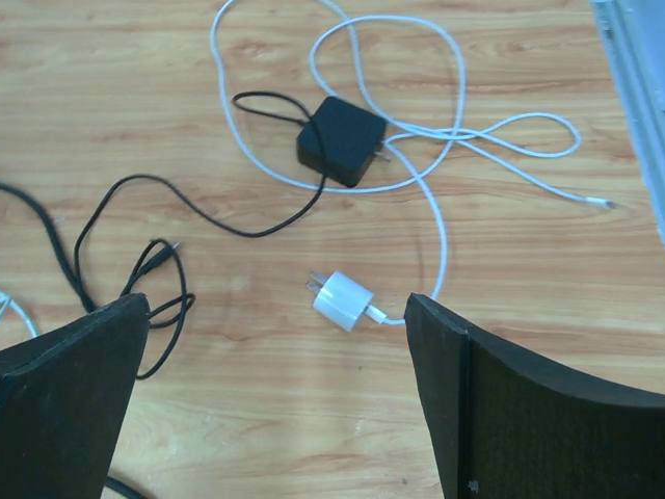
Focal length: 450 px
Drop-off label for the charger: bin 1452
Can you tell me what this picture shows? A black power adapter and a white one lie with their cables on a light wood-grain surface, with two dark gripper fingers at the bottom of the view.
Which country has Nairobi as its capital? Nairobi is the capital of Kenya.
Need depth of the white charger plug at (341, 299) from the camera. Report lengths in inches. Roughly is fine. 13 inches
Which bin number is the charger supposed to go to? The charger should go to bin 1452.
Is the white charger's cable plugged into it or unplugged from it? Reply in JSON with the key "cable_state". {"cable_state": "plugged in"}
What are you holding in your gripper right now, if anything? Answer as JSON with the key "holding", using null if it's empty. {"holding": null}
